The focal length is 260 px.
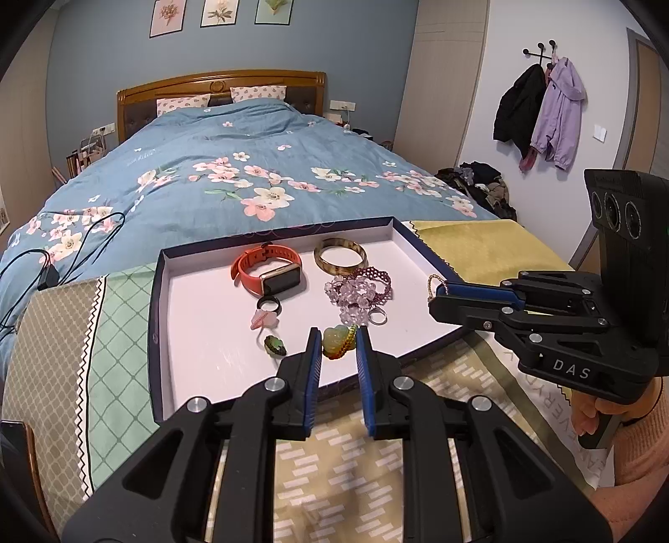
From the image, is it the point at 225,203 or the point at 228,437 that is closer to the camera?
the point at 228,437

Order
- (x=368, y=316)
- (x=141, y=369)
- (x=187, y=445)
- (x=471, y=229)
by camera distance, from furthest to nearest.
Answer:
(x=471, y=229) > (x=368, y=316) > (x=141, y=369) > (x=187, y=445)

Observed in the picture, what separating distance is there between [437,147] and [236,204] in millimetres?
2095

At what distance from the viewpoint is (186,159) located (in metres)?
0.666

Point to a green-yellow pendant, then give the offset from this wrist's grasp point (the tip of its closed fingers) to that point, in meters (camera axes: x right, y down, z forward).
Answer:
(337, 341), offset (0.000, 0.001, -0.008)

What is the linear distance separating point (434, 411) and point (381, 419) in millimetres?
16

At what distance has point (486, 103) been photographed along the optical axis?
1398 mm

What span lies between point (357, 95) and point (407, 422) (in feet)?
8.714

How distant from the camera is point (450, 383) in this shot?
0.640ft

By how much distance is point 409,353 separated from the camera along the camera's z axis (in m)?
0.181

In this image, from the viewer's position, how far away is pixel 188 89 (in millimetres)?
1402

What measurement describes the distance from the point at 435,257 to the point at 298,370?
9.78 inches

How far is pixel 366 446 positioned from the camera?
149mm

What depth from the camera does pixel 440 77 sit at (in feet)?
5.523

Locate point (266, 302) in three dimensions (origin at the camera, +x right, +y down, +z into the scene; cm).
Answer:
(-6.8, 3.2, 23.9)

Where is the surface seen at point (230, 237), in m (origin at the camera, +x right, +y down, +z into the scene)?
(-0.118, -0.035, 0.266)

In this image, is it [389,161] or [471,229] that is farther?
[389,161]

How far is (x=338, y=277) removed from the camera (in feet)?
0.884
